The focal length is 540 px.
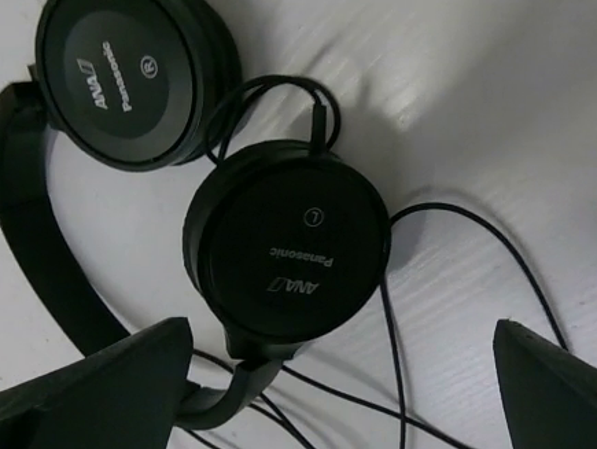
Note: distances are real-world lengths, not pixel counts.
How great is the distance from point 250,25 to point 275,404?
0.17m

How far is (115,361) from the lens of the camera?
0.11 m

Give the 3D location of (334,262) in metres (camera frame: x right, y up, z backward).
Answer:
(0.012, -0.013, -0.180)

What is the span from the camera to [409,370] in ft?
0.72

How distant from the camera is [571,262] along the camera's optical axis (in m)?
0.18

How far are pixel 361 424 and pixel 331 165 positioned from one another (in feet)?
0.44

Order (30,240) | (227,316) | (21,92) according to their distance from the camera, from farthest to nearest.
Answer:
(30,240)
(21,92)
(227,316)

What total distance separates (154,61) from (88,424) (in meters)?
0.12

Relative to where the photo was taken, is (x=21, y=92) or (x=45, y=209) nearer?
(x=21, y=92)

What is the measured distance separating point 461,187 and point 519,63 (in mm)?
44

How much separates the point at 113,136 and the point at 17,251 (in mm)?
104

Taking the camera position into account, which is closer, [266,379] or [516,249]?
[516,249]

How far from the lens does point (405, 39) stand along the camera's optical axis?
0.582ft

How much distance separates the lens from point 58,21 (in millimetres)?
193

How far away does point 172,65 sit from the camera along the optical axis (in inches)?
7.24

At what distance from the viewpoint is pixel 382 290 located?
21.2 cm

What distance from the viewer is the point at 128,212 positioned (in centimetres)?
25.9

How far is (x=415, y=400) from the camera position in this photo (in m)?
0.22

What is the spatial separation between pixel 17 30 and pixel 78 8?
7.9 centimetres

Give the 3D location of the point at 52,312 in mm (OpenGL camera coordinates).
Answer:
(-119, -43, -273)

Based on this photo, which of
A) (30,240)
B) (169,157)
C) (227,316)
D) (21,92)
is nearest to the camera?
(227,316)

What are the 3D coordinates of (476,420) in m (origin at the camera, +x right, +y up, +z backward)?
(0.075, -0.082, -0.214)
